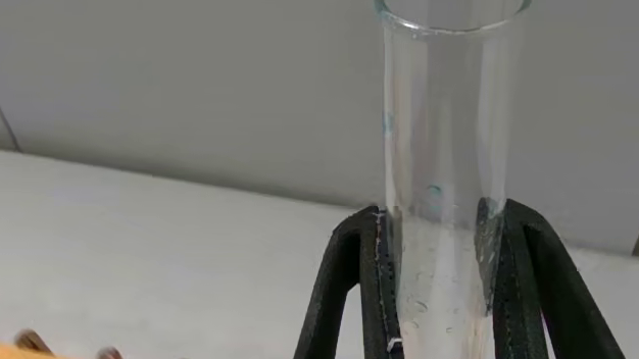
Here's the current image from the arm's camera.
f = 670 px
Question: Taking 30 inches as the threshold, is the point at 184,355 beyond it from the camera? (yes/no)
Answer: No

Question: Checking: how far is the point at 625,199 from my camera right now?
Answer: It's about 13.0 inches away.

Question: Could you estimate how far the point at 64,6 is from the camera?
Answer: The camera is 14.9 inches from the point at 64,6.

Question: By what amount is the point at 334,33 deeper than the point at 433,297?
Answer: It's 8.2 inches farther away.

Question: Give me the depth of the point at 60,328.
Answer: Approximately 13.4 inches.

Question: What depth does the camera see the point at 632,65 at?
Answer: Looks like 11.3 inches.

Question: What's the spatial distance between the point at 632,65 and the point at 184,355?
Answer: Around 9.7 inches.

